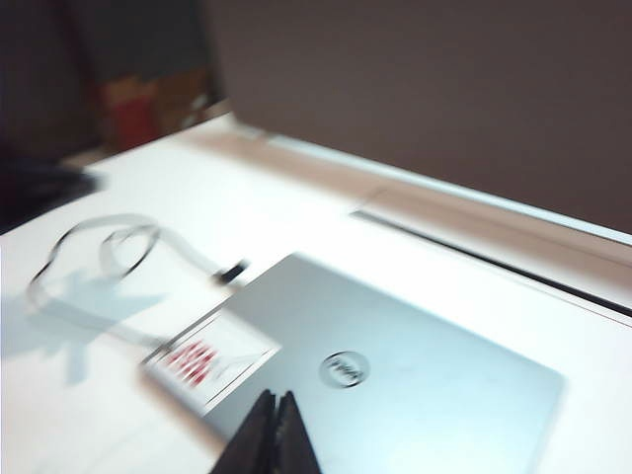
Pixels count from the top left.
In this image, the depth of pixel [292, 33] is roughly 71.9 centimetres.
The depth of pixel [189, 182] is 79.4 centimetres.
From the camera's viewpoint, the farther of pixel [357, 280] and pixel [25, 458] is pixel [357, 280].
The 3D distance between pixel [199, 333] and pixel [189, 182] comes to 40.4 centimetres.
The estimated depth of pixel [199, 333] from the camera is 45.7 centimetres.
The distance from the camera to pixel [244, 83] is 86.1 centimetres.
